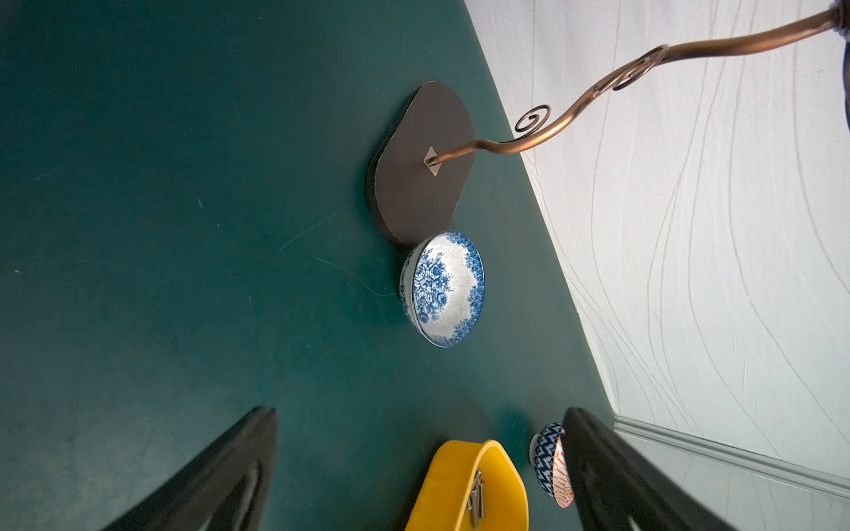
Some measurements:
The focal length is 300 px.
In the wrist camera image, does the gripper need to move up or down to point straight at the shallow yellow plastic storage box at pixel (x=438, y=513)?
1: up
2: down
Answer: 2
Side of the shallow yellow plastic storage box with respect to the end effector: left or right?
1: right
2: left
Answer: 1
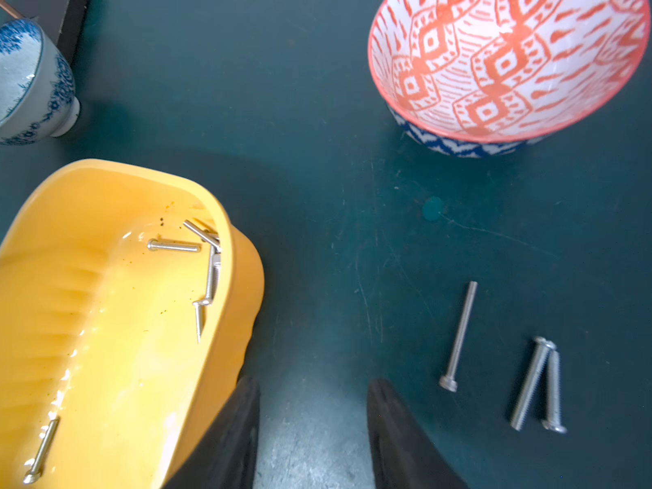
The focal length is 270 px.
In the wrist camera image, does the gripper need to move up or down to point straight at the orange-patterned bowl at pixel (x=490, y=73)?
1: down
2: up
Answer: 2
Side of the orange-patterned bowl with respect to the end effector: left or right?
1: right
2: left
Answer: 1
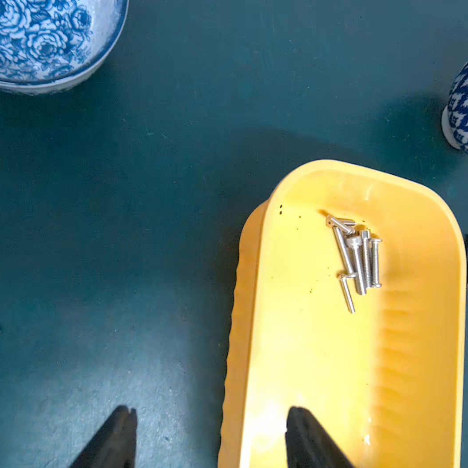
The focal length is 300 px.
In the wrist camera image, does the gripper need to move up or down to point straight at the blue bowl at pixel (x=29, y=47)?
1: up
2: down
Answer: 1
Side of the blue bowl at pixel (x=29, y=47) with respect to the end effector: left or right?
1: left
2: right
Answer: 1
